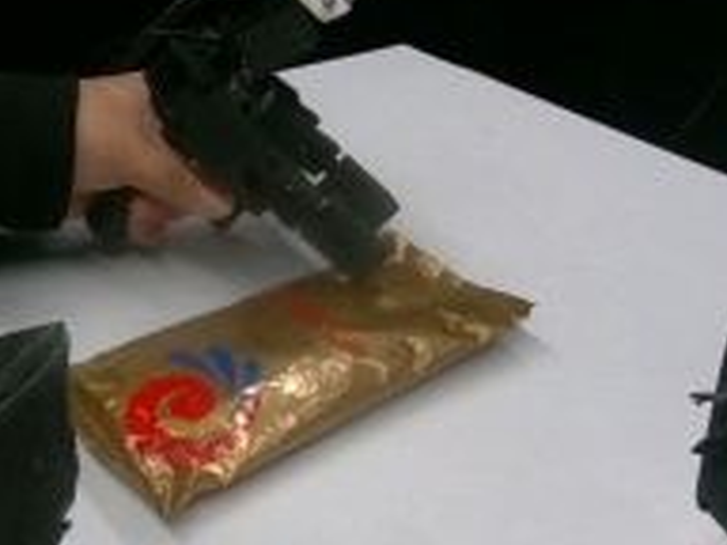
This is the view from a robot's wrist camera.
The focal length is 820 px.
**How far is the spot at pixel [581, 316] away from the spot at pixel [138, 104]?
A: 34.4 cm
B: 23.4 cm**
B

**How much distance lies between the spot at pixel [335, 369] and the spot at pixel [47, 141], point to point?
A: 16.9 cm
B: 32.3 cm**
A

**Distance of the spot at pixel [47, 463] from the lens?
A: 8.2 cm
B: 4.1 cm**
A

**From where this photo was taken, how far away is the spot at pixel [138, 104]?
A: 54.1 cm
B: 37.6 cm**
B

